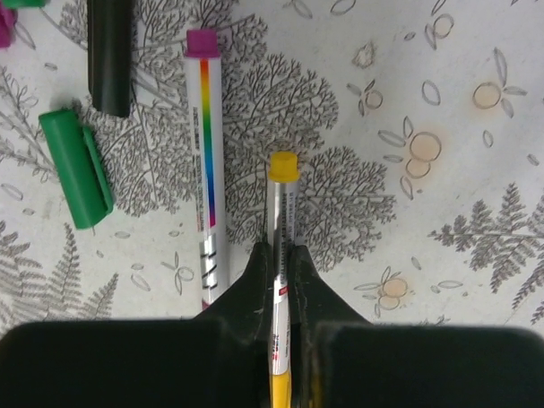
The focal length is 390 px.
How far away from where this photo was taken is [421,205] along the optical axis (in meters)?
0.139

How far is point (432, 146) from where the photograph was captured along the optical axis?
0.129 meters

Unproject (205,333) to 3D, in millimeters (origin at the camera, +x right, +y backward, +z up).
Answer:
(-6, -34, -11)

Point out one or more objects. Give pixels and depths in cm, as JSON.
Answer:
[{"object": "magenta pen", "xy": [205, 165], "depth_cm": 12.8}, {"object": "floral table cover", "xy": [485, 210], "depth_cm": 13.7}, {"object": "yellow pen", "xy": [282, 178], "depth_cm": 13.0}, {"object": "loose caps", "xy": [75, 169], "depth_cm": 13.4}]

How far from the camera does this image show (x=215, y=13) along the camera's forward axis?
0.382ft

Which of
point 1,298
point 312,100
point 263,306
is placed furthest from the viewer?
point 1,298

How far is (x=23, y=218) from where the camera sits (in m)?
0.156

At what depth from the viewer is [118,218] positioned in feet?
0.499

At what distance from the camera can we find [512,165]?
129mm

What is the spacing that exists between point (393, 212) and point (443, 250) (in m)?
0.026

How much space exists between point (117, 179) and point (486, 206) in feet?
0.441

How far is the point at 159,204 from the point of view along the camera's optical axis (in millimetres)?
148

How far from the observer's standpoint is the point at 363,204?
140mm

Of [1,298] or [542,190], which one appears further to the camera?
[1,298]

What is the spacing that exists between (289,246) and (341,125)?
0.045 meters

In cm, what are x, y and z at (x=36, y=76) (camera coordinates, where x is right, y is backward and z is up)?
(-7.8, -13.0, 4.2)

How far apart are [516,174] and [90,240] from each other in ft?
0.530

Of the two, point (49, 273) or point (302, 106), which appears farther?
point (49, 273)
